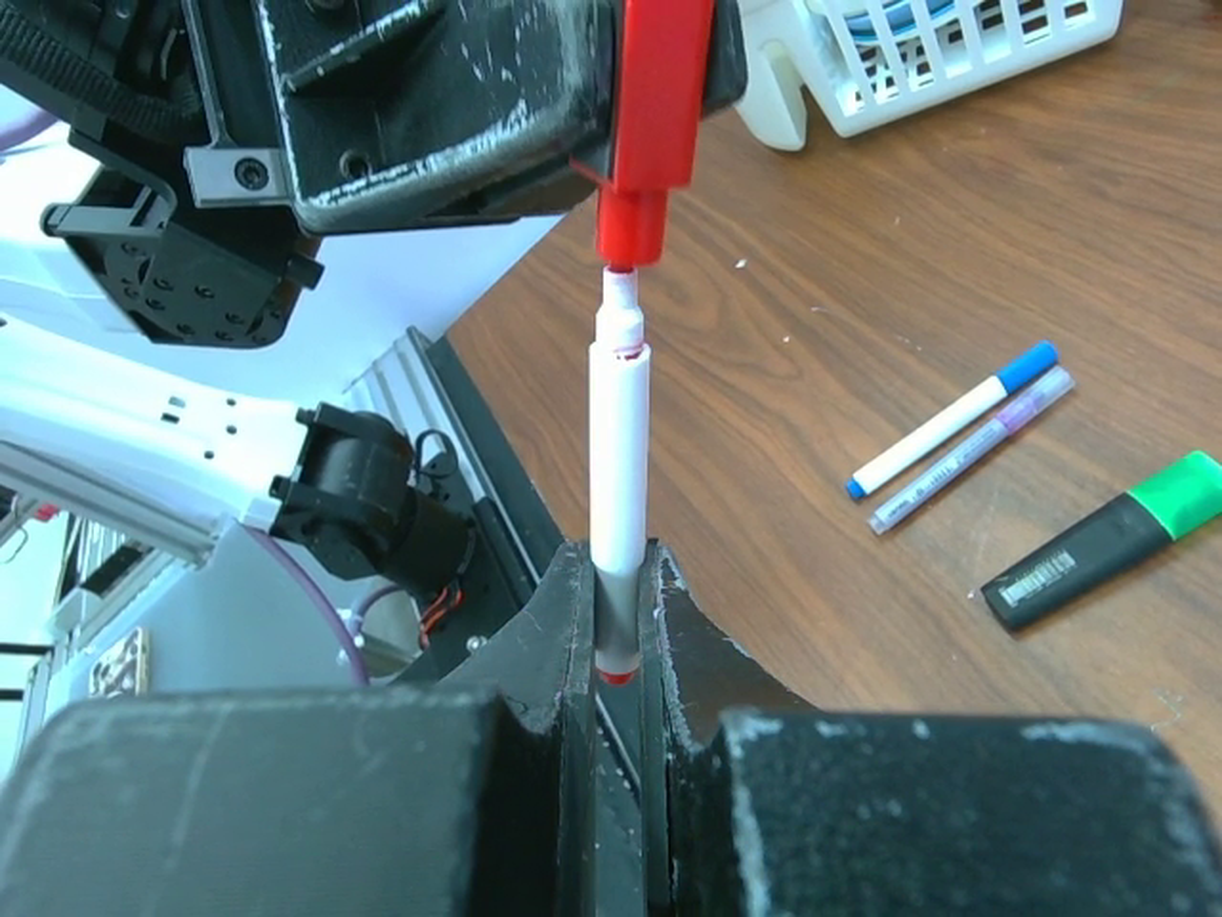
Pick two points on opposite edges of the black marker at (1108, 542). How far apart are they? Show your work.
Actual size ~ 2.6 cm
Opposite edges: (1092, 514), (1125, 569)
Size in pixels = sqrt((1125 - 1092)**2 + (569 - 514)**2) = 64 px
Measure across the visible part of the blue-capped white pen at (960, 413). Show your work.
Actual size ~ 12.4 cm
Opposite edges: (850, 491), (1054, 348)
Size in pixels = sqrt((1054 - 850)**2 + (491 - 348)**2) = 249 px
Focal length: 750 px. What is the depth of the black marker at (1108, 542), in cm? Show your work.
Depth = focal length * actual size / size in pixels = 750 * 2.6 / 64 = 30.5 cm
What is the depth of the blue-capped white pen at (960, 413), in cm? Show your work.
Depth = focal length * actual size / size in pixels = 750 * 12.4 / 249 = 37.3 cm
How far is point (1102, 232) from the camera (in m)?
0.397
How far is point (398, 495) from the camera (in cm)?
45.7
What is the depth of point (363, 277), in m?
0.693
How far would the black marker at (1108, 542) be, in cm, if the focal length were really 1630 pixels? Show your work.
Depth = focal length * actual size / size in pixels = 1630 * 2.6 / 64 = 66.2 cm
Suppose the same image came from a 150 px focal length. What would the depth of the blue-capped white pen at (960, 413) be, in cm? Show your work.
Depth = focal length * actual size / size in pixels = 150 * 12.4 / 249 = 7.5 cm
